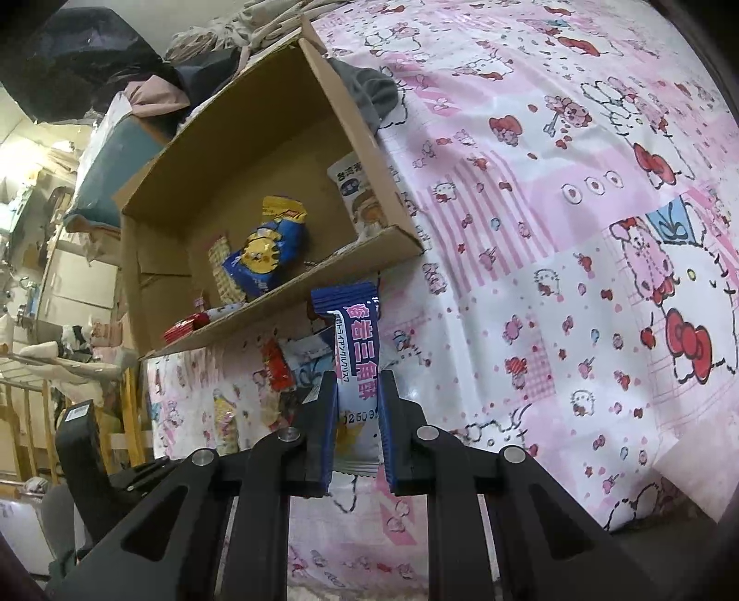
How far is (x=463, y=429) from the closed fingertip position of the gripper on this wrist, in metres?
0.08

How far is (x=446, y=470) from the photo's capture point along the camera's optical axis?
6.0 centimetres

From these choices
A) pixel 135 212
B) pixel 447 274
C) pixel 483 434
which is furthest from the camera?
pixel 135 212

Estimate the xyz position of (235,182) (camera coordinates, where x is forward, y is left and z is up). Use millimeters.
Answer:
(287, 143, 145)

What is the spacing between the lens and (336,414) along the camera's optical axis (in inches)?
3.93

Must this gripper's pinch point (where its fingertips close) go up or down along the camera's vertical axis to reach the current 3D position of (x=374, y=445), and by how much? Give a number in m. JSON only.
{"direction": "down", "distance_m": 0.020}

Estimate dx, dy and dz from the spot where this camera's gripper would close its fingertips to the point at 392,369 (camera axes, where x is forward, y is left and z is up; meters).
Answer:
(0.073, -0.024, -0.008)

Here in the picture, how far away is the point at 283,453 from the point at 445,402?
13.3 centimetres

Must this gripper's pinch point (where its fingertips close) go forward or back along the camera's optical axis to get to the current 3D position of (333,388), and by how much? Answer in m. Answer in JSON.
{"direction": "back", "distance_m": 0.024}

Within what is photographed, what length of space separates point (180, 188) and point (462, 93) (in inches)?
12.42

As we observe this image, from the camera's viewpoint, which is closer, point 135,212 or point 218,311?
point 218,311

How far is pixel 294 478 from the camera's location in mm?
64

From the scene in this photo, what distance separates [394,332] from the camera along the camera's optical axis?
0.686ft

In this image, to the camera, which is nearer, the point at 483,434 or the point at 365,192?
the point at 483,434

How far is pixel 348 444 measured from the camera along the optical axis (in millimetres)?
107

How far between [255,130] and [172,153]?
86 millimetres

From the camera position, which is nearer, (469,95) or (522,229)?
(522,229)

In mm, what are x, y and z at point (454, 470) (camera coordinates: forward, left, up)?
(60, -24, -41)

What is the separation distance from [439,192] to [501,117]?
0.316 feet

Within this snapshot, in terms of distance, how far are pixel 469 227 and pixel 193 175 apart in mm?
280

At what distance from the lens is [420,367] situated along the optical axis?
192mm

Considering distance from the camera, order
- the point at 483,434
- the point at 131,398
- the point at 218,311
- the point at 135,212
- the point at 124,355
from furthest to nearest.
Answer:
the point at 124,355, the point at 131,398, the point at 135,212, the point at 218,311, the point at 483,434

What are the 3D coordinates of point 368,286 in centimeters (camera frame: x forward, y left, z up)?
(13.4, -0.5, 1.0)

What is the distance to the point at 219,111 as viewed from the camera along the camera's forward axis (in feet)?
0.60

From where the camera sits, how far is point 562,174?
0.498ft

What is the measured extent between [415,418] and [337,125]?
26.2 cm

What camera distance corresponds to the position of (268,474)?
0.198 ft
